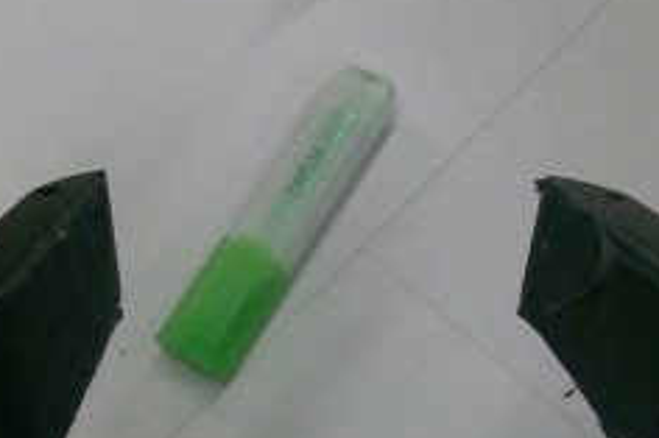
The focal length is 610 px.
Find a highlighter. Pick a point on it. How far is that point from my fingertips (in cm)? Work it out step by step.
Where the fingertips would meet: pixel (309, 244), depth ≈ 10.8 cm
Highlighter: pixel (277, 224), depth ≈ 19.2 cm
Forward = object depth − fingertip depth = 19.2 − 10.8 = 8.4 cm
Right of the fingertips ≈ -0.6 cm
Down from the fingertips ≈ -1.0 cm
Distance = √(forward² + right² + down²) = √(8.4² + (-0.6)² + (-1.0)²) = 8.5 cm
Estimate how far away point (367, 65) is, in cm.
23.2
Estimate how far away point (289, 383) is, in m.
0.185
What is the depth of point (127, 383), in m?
0.187
